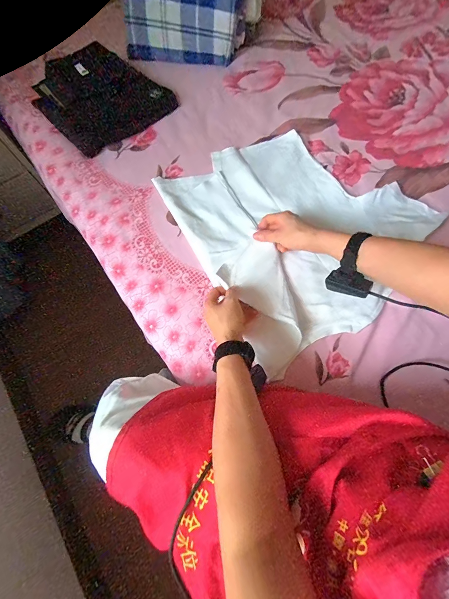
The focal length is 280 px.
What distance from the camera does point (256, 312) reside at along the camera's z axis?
0.533 meters

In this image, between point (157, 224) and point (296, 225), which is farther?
point (157, 224)

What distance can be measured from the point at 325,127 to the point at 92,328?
1015 mm

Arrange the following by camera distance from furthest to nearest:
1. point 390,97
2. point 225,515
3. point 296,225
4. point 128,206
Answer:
point 390,97, point 128,206, point 296,225, point 225,515

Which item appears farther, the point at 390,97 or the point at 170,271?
the point at 390,97

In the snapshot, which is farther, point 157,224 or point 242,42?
point 242,42

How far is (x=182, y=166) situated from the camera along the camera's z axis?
2.242ft

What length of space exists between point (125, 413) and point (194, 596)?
24.1 cm

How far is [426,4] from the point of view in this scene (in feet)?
2.945

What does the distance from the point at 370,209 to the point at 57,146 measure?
77.4cm

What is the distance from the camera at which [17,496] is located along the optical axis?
0.736 metres

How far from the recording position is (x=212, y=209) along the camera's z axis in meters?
0.628

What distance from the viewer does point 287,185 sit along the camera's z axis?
660 millimetres

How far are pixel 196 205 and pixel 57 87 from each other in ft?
1.527

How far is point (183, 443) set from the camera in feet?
1.208

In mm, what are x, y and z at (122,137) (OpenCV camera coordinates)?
(-262, -414, 726)

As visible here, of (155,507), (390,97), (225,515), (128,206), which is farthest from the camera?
(390,97)

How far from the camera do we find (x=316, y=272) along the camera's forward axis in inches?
22.62

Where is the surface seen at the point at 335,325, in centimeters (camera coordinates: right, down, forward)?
(20.8, 4.8, 53.0)

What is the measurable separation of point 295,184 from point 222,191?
17.0 centimetres

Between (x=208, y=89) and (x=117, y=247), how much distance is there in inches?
21.30

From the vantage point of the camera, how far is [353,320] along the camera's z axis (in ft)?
1.730

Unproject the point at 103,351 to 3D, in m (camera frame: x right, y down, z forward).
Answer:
(-0.450, 0.192, 1.056)
